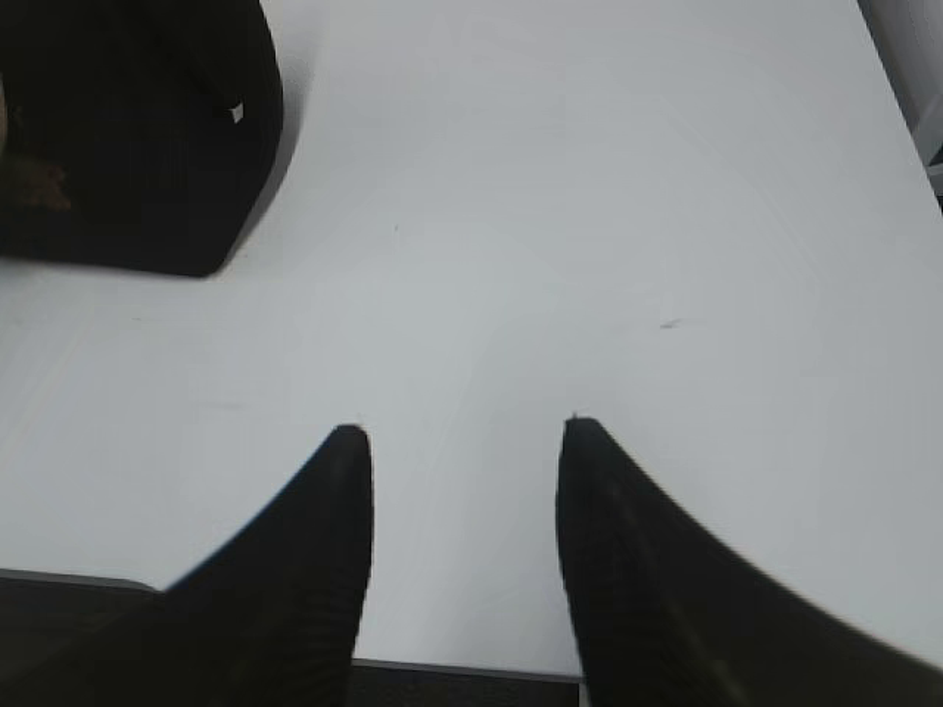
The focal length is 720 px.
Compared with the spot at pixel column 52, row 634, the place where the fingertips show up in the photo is higher.
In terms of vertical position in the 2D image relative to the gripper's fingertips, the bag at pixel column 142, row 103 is further up.
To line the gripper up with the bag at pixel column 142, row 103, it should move 0.15 m to the left and 0.03 m up.
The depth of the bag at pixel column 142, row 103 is 0.35 m.
